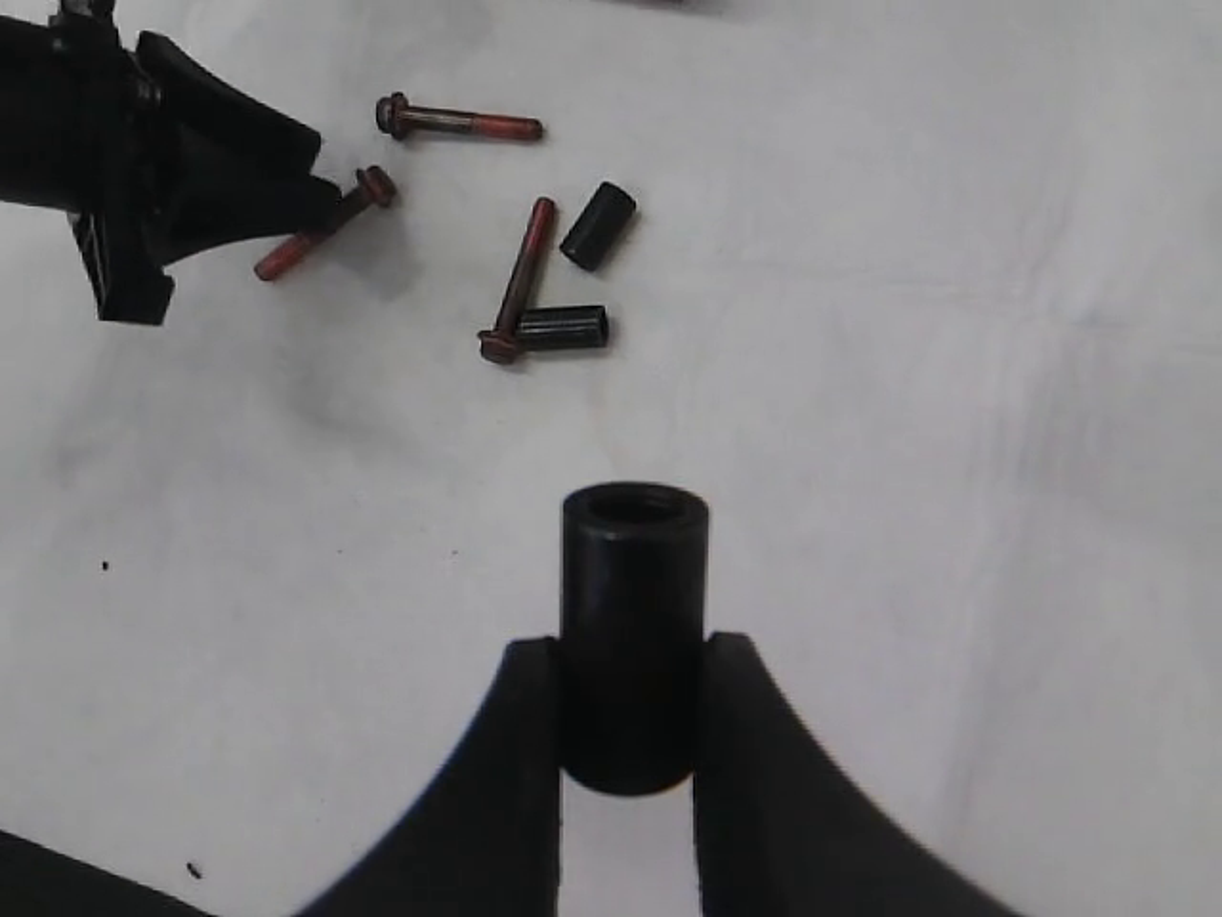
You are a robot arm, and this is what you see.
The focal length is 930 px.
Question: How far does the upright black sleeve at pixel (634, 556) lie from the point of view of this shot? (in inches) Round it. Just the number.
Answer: 4

